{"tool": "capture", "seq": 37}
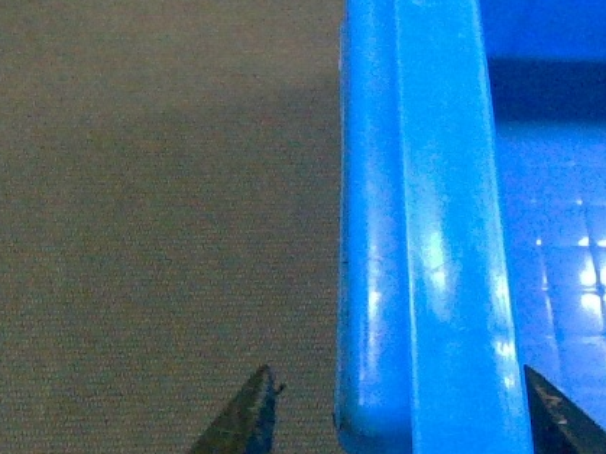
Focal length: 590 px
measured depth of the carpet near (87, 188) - 274 mm
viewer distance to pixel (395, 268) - 82 mm
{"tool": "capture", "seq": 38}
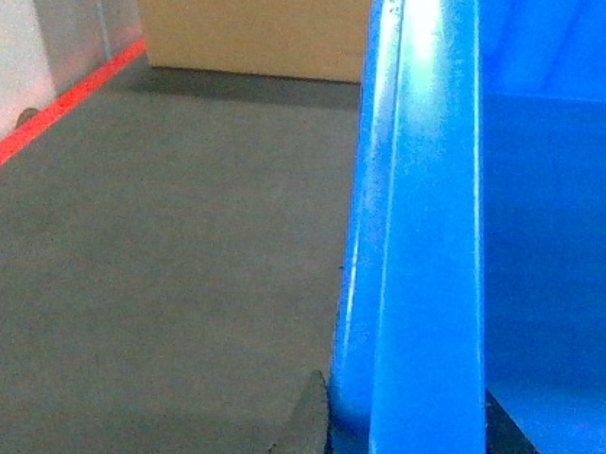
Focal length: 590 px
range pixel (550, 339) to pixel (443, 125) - 176 mm
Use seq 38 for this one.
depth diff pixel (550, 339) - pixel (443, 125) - 143 mm
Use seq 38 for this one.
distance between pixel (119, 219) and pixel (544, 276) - 507 mm
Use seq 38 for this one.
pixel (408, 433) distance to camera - 69 mm
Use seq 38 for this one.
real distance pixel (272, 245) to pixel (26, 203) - 292 mm
